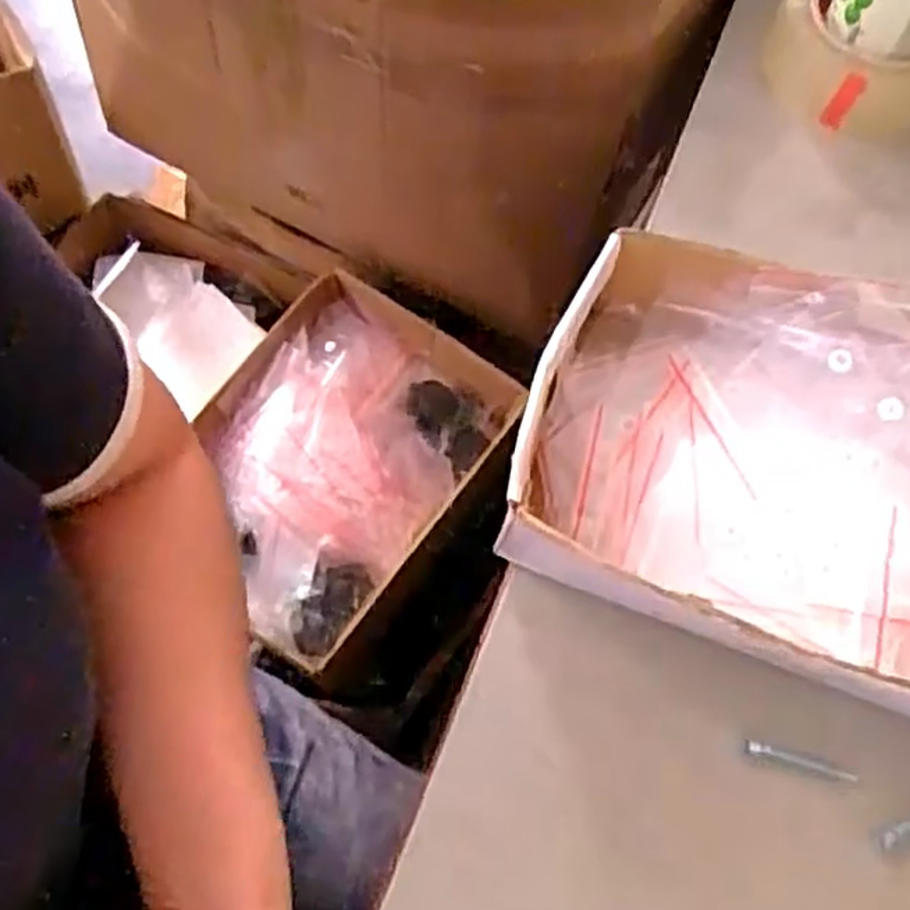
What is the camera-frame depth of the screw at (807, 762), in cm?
37.9
